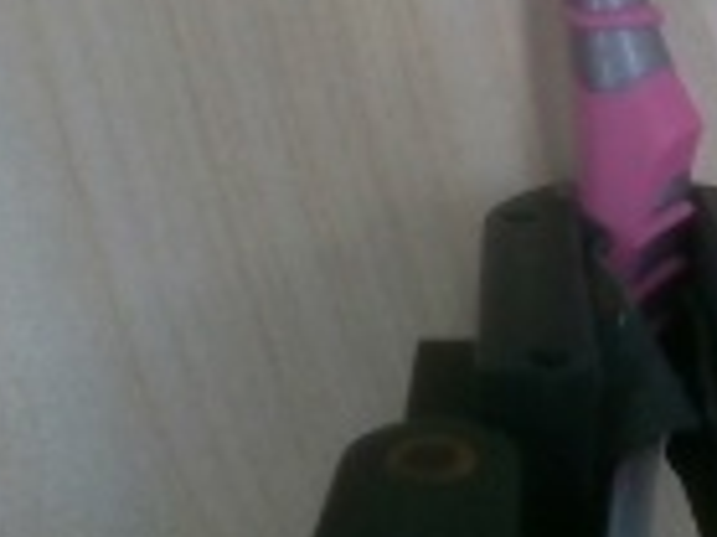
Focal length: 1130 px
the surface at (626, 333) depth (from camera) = 8.9 cm
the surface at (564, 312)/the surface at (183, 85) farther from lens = the surface at (183, 85)
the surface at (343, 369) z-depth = 12.1 cm
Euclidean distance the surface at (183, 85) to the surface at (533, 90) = 3.5 cm
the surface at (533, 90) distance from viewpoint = 10.8 cm
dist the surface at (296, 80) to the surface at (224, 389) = 3.4 cm
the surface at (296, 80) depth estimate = 11.3 cm
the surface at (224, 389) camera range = 12.3 cm
